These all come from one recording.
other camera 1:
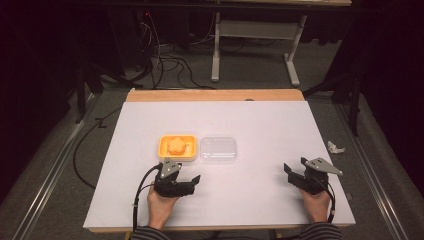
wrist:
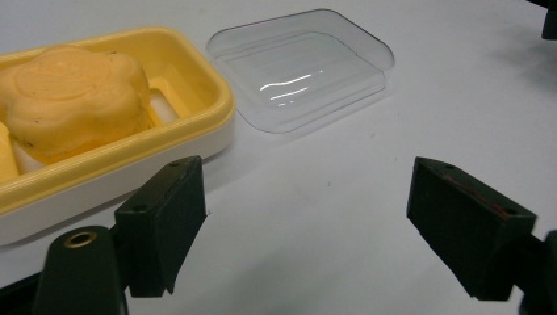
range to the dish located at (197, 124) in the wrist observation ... 13.3 cm.
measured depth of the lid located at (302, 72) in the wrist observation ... 22.8 cm.
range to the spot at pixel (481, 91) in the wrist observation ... 24.2 cm.
